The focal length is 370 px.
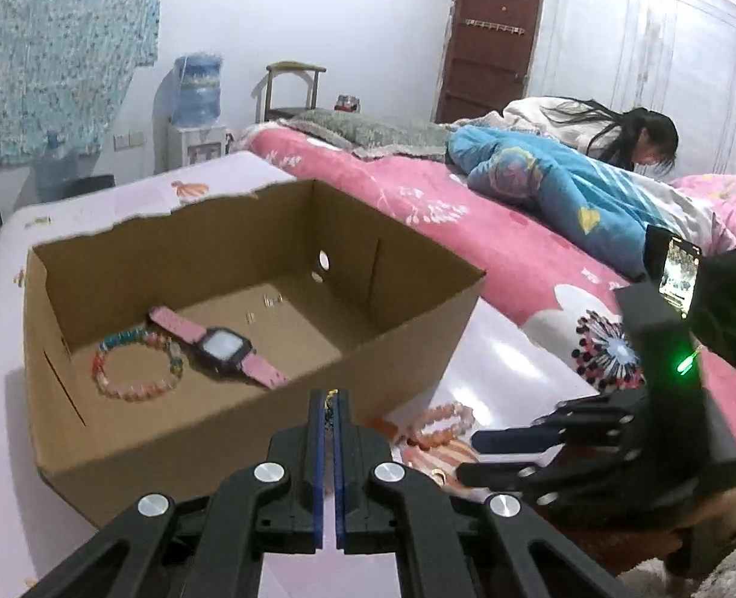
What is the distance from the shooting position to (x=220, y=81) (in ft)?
5.525

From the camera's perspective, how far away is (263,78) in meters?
1.841

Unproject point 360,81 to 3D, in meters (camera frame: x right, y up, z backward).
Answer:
(-0.015, 1.531, -2.288)

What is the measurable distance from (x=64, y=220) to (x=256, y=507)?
63.1 cm

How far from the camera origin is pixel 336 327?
360 mm

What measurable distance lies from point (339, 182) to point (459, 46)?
2741 mm

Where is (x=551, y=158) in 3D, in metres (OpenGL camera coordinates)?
(0.375, 0.281, -0.640)

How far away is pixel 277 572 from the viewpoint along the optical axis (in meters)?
0.171

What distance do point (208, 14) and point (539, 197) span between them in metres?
1.902

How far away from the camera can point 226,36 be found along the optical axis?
1.546 m

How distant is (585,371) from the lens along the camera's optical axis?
0.352m

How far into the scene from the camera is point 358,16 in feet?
6.447

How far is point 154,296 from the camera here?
308mm

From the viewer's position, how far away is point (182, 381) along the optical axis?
0.883 feet

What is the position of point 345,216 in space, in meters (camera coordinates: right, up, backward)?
(-0.022, 0.082, -0.359)

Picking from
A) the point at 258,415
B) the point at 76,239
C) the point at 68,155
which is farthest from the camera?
the point at 68,155

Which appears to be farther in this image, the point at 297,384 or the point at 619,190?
the point at 619,190

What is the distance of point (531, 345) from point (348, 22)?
247.0 cm

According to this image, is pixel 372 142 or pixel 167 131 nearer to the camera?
pixel 372 142

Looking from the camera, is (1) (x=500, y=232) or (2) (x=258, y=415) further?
(1) (x=500, y=232)

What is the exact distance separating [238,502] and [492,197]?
0.759 metres

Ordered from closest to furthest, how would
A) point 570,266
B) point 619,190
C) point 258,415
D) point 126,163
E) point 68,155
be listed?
point 258,415, point 570,266, point 619,190, point 68,155, point 126,163

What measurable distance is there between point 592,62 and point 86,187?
3.026 meters
